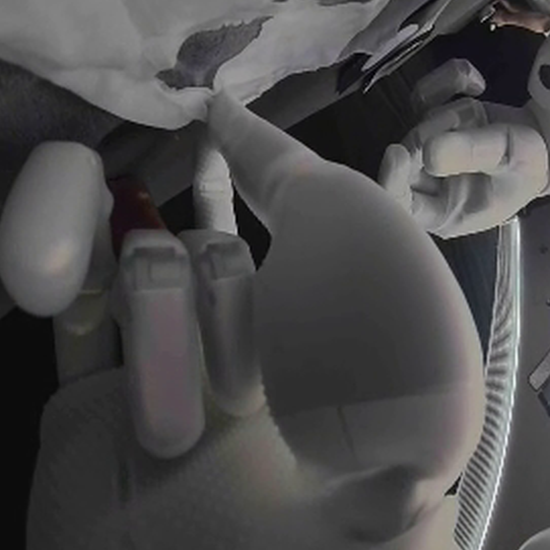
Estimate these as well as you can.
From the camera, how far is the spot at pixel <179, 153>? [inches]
6.9 inches
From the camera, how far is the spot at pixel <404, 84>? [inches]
53.9 inches
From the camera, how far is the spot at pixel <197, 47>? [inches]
3.0 inches
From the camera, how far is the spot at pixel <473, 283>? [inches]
58.8 inches
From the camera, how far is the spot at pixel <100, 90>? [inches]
2.2 inches
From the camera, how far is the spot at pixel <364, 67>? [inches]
12.1 inches
